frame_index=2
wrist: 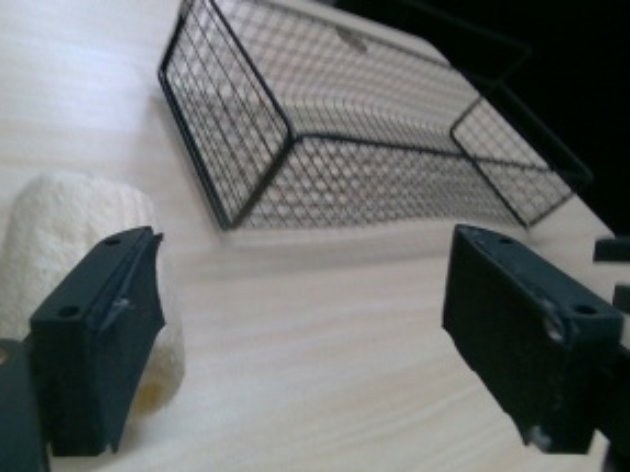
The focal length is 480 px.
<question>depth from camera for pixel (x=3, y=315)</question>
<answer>131 millimeters or so.</answer>
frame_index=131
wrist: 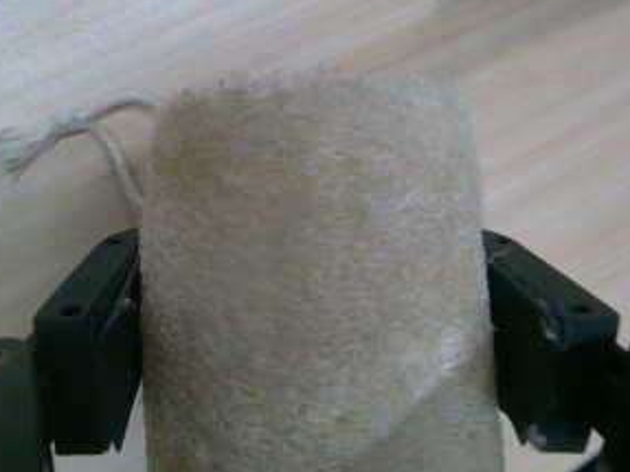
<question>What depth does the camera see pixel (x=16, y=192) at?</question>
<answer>Depth: 105 millimeters.</answer>
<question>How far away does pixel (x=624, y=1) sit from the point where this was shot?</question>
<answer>The depth is 177 millimeters.</answer>
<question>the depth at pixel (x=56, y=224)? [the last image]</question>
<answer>Somewhere near 111 millimeters.</answer>
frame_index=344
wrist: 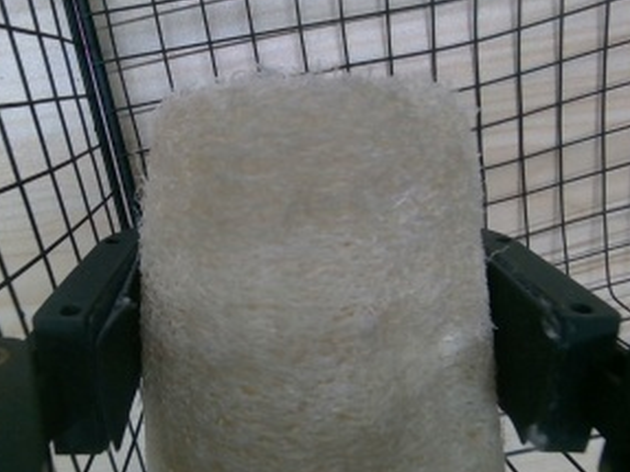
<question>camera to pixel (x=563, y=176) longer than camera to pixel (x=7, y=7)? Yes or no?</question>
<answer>yes</answer>
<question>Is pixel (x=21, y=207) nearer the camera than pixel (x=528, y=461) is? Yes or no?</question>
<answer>yes</answer>
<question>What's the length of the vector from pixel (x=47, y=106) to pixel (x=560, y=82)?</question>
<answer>Straight line: 155 millimeters.</answer>
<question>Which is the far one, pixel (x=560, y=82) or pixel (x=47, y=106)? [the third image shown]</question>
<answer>It's pixel (x=560, y=82).</answer>
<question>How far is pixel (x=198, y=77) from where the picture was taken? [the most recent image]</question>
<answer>135 millimeters.</answer>
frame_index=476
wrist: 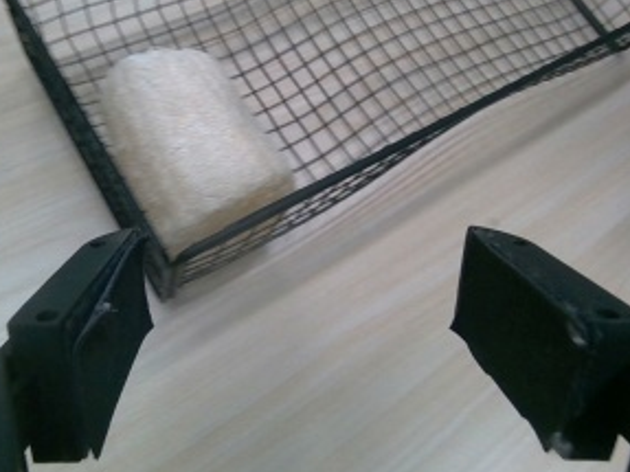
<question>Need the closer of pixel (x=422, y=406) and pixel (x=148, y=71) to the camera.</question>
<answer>Pixel (x=148, y=71) sits closer.</answer>
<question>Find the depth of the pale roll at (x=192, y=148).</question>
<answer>Depth: 169 millimeters.</answer>
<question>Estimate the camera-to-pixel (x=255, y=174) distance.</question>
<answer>Somewhere near 170 millimeters.</answer>
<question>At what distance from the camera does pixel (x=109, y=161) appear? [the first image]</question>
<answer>Maybe 258 millimeters.</answer>
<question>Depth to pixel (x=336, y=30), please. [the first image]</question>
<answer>Pixel (x=336, y=30) sits about 578 millimeters away.</answer>
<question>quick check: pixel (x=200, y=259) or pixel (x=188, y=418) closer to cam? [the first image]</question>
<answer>I'd say pixel (x=188, y=418).</answer>
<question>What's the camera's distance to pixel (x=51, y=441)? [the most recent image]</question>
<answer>It's about 67 millimeters away.</answer>
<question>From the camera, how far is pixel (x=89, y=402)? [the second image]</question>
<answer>It's 65 millimeters away.</answer>
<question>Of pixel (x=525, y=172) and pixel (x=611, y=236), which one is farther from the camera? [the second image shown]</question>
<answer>pixel (x=611, y=236)</answer>
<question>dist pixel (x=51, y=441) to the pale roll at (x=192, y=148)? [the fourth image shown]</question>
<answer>Estimated: 120 millimeters.</answer>
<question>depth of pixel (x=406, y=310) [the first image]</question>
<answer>It's roughly 320 millimeters from the lens.</answer>
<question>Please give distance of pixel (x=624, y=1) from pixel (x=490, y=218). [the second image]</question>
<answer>About 89 millimeters apart.</answer>
